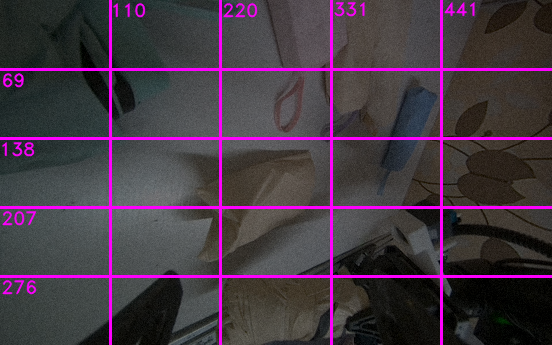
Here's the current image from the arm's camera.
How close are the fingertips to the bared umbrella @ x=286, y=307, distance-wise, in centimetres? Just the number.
11.6
